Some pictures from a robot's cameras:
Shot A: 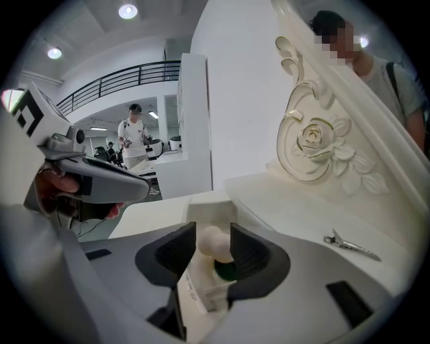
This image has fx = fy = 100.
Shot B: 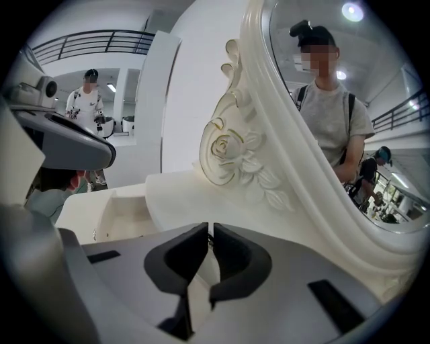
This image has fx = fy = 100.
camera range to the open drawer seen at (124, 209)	6.9 inches
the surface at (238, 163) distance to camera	6.4 inches
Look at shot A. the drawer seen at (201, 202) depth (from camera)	7.5 inches
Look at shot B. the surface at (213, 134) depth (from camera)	8.0 inches
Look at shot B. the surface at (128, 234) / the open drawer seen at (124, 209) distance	2.1 inches
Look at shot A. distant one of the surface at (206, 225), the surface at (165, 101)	the surface at (165, 101)
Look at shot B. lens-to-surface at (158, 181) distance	8.2 inches
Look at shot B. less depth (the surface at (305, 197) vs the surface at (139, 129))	the surface at (305, 197)
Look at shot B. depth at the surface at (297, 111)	3.3 inches
